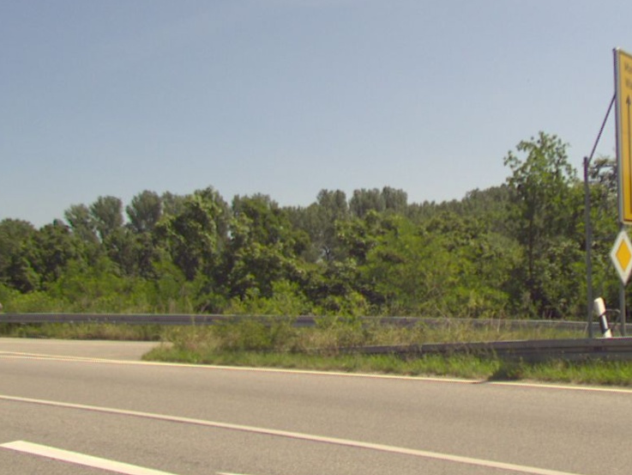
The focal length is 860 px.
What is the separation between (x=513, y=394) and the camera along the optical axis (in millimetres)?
9805

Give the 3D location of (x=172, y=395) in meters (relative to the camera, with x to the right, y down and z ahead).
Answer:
(-1.78, 1.92, 10.71)

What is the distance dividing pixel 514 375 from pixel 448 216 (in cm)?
3890

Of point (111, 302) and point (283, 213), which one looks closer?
point (111, 302)

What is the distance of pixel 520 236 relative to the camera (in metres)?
26.4

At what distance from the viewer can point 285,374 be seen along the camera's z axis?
12917mm

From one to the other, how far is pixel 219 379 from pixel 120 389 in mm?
1642

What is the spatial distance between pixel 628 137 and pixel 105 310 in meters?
22.4

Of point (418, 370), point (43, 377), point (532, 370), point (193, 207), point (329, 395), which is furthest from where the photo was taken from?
point (193, 207)

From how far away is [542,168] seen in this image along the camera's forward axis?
2638 cm

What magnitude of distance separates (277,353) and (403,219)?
15.3m

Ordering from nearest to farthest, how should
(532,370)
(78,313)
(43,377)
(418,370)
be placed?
(532,370), (418,370), (43,377), (78,313)

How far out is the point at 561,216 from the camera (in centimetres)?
2509

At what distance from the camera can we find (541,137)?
26127 millimetres

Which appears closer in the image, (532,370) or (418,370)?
(532,370)

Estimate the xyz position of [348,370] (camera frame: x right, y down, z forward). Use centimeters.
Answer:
(51, 194, 1279)

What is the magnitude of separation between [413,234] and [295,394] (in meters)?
16.0

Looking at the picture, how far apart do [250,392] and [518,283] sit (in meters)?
16.3

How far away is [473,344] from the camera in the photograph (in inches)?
488

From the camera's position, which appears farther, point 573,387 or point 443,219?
point 443,219

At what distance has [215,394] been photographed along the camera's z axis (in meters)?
10.7

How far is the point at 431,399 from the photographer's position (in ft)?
31.9

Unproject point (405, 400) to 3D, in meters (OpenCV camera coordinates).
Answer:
(1.02, 1.80, 9.65)
